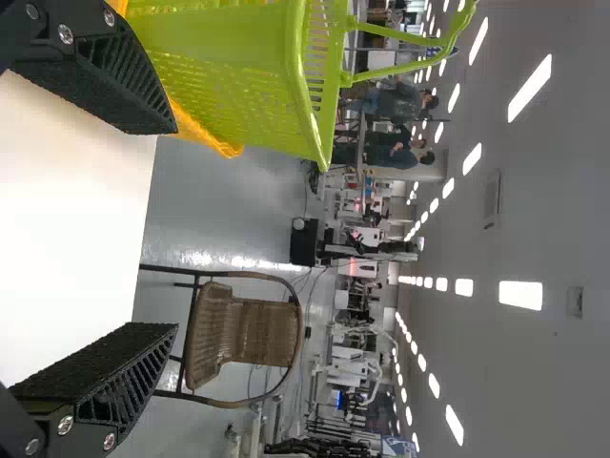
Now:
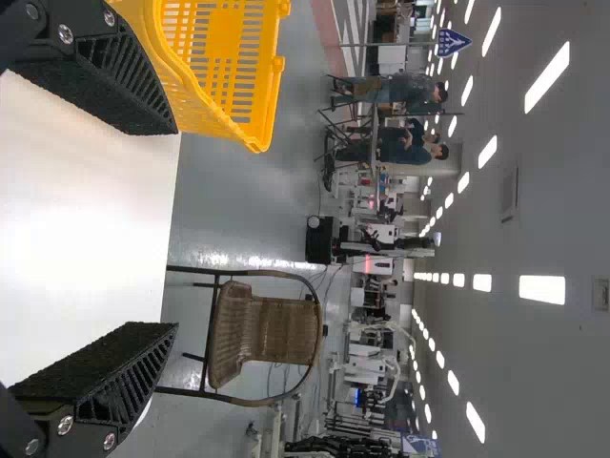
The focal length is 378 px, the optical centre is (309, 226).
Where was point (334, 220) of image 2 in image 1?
[319, 223]
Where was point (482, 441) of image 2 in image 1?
[461, 443]
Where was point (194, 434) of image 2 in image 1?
[172, 435]
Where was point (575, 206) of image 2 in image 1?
[553, 215]
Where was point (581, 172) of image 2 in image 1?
[560, 181]
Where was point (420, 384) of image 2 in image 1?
[402, 386]
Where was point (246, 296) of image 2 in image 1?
[226, 297]
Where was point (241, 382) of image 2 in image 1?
[220, 383]
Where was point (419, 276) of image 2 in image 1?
[404, 279]
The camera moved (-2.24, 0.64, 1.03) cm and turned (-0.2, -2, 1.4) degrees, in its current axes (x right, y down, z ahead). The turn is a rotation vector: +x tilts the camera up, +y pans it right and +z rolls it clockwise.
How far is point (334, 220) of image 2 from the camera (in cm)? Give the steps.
In image 1: (319, 223)
Lens distortion: small
Corrected for the turn = (319, 223) rotated by (0.2, 2, -1.4) degrees = (332, 221)
Shift in x = 332 - 334 = -2 px, too small to triangulate
Estimated depth ≈ 471.3 cm
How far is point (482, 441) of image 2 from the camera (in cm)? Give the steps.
In image 1: (461, 443)
Lens distortion: small
Corrected for the turn = (461, 443) rotated by (0.2, 2, -1.4) degrees = (482, 441)
Shift in x = 482 - 482 = 0 px, too small to triangulate
Estimated depth ≈ 538.7 cm
